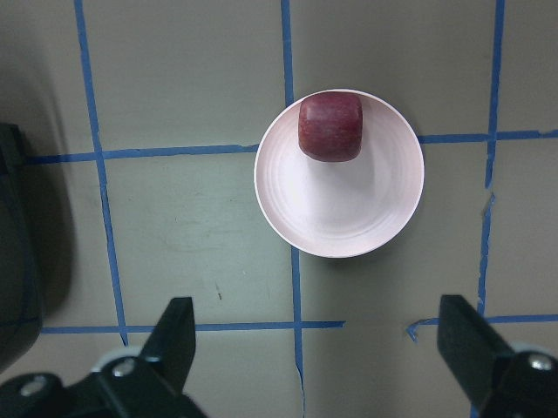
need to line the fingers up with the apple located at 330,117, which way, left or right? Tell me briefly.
The apple located at 330,117 lies to the gripper's right.
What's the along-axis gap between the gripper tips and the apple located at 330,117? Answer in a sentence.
The axial distance from the jaws to the apple located at 330,117 is 10.6 inches.
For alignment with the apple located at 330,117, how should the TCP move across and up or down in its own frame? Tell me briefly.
Go 1.0 inches to the right and 3.0 inches up.
